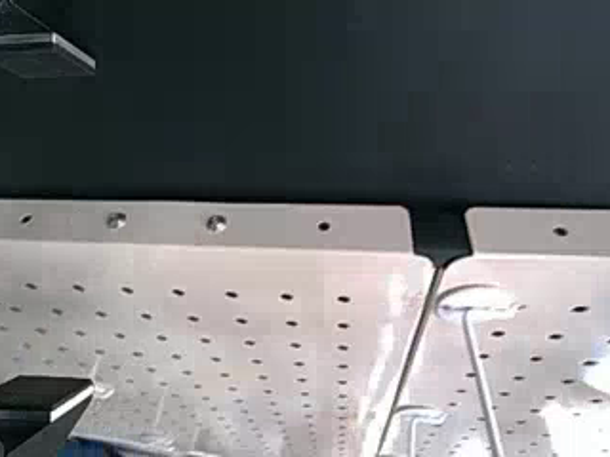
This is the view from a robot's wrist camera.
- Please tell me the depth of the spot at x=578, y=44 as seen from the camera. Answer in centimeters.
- Depth: 13.5 cm.
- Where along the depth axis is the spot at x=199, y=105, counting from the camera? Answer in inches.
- Roughly 6.4 in.
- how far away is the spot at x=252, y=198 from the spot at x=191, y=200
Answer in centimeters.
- 3.2 cm or so.
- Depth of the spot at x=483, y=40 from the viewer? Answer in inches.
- The camera is 5.3 in from the spot at x=483, y=40.
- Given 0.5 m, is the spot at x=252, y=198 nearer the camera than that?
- yes
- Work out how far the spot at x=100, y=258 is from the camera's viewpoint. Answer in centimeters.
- The spot at x=100, y=258 sits about 20.0 cm away.
